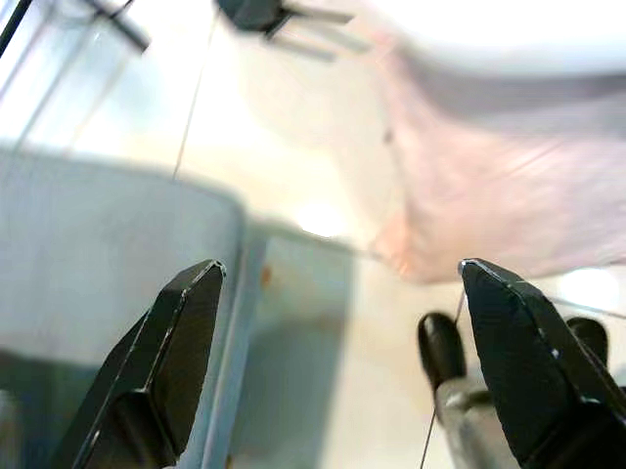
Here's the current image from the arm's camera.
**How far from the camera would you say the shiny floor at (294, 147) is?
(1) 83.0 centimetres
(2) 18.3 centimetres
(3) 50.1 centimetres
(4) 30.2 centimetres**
(1) 83.0 centimetres

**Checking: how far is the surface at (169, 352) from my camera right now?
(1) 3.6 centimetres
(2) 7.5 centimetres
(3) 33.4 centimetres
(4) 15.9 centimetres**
(2) 7.5 centimetres

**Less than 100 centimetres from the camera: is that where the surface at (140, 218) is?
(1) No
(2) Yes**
(2) Yes

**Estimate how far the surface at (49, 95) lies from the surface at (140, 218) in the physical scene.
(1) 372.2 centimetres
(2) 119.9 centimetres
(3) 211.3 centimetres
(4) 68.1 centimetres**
(4) 68.1 centimetres

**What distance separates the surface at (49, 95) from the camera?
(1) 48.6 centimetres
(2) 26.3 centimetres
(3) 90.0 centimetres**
(3) 90.0 centimetres

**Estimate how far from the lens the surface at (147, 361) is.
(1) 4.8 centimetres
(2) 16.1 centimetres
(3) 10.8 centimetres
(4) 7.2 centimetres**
(4) 7.2 centimetres

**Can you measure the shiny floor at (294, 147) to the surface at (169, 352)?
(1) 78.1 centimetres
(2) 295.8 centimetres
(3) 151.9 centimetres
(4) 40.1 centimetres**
(1) 78.1 centimetres

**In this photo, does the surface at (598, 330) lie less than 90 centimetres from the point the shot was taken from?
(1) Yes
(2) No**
(1) Yes

